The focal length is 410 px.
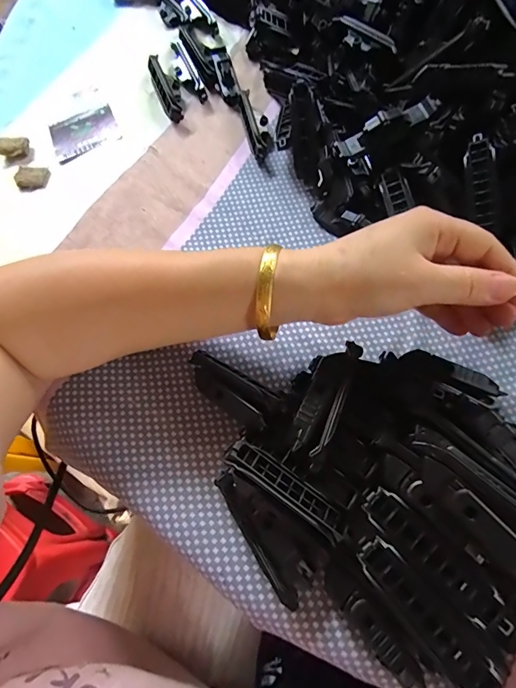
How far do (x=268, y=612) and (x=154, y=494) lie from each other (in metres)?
0.10

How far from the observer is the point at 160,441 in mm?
268

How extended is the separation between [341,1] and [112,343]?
1.167 feet

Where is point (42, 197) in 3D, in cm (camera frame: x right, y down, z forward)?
(-19.4, -13.2, 36.7)

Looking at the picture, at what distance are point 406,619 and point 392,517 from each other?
0.04 m

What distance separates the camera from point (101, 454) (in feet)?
0.88

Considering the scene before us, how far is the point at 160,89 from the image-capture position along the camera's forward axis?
38.7cm

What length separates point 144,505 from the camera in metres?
0.25

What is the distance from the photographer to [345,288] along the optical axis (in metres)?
0.21

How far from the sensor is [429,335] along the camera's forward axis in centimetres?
29.2

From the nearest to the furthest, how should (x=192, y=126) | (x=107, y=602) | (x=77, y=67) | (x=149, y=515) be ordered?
(x=149, y=515)
(x=107, y=602)
(x=192, y=126)
(x=77, y=67)

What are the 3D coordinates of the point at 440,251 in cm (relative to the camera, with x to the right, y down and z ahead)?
(10.0, -5.0, 22.2)

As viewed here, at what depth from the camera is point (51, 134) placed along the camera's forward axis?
0.38 m

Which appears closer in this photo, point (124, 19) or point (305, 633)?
point (305, 633)

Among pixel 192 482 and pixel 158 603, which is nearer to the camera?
pixel 192 482

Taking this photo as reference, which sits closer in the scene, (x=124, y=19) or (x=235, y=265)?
(x=235, y=265)

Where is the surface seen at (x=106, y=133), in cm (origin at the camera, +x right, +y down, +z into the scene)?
(-14.0, -19.4, 37.4)

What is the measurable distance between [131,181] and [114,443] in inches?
8.69

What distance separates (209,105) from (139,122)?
0.225 ft

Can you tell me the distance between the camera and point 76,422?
0.27m

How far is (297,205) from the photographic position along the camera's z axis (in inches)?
13.50

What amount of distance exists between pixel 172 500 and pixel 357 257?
18.1cm

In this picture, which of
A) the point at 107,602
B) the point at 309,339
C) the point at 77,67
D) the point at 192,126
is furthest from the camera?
the point at 77,67
